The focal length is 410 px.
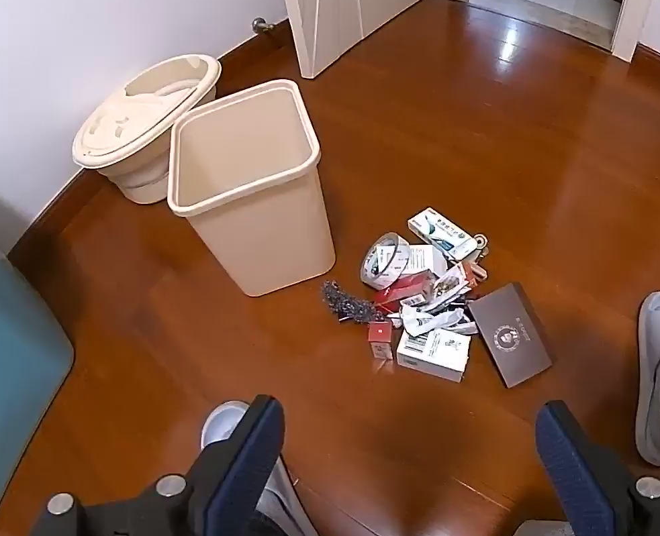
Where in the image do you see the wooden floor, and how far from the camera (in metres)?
(473, 124), 0.968 metres

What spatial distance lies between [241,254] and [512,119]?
78.1cm

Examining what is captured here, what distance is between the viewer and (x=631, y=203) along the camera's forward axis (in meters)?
0.769

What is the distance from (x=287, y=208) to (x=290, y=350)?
0.273m

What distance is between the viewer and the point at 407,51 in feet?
3.959

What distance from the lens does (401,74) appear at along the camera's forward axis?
113.4cm

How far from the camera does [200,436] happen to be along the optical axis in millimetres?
672

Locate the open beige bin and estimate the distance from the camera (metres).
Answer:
[252,191], 0.529 metres

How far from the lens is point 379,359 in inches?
27.28

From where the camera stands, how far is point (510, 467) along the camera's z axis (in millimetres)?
554

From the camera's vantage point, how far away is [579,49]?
44.96 inches

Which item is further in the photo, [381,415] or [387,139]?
[387,139]

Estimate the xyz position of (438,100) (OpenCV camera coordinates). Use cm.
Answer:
(28.0, -45.9, 103.6)

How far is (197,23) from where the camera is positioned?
941 mm

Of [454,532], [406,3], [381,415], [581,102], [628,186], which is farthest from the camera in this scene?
[406,3]

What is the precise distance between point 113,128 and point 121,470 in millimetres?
765

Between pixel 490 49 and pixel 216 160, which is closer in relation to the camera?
pixel 216 160

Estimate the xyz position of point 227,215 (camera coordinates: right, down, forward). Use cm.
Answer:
(-14.2, -7.2, 55.8)

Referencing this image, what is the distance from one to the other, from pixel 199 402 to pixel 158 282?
0.982ft
